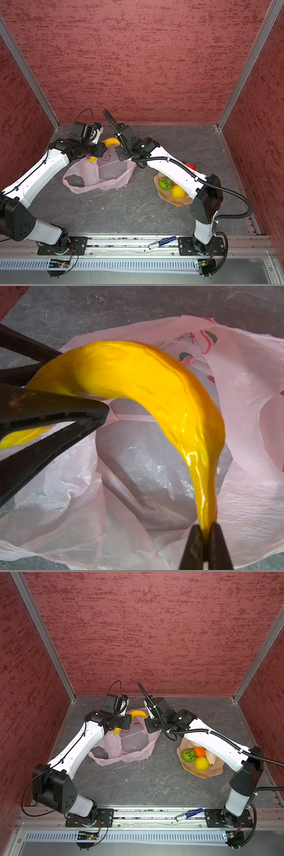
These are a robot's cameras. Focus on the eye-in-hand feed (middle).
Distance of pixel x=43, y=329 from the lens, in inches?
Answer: Around 18.9 in
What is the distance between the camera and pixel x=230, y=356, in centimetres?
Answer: Around 21.1 cm
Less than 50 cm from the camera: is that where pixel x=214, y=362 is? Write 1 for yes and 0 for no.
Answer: 1
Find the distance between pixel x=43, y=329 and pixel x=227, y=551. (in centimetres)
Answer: Around 50.3 cm
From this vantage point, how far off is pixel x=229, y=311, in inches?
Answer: Around 14.4 in
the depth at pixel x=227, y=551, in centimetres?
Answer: Around 7.6 cm
